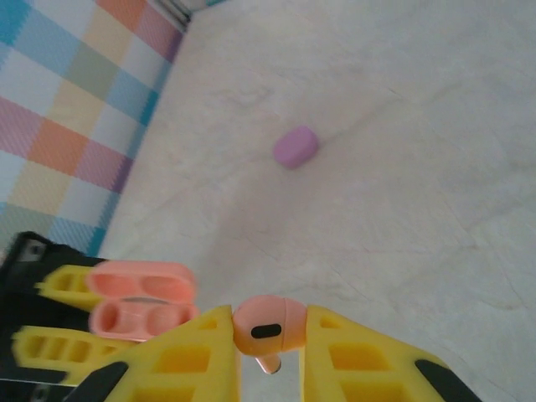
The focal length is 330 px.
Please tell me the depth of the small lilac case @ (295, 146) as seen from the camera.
Approx. 41.8 centimetres
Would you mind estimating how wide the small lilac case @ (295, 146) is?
Approx. 5.9 centimetres
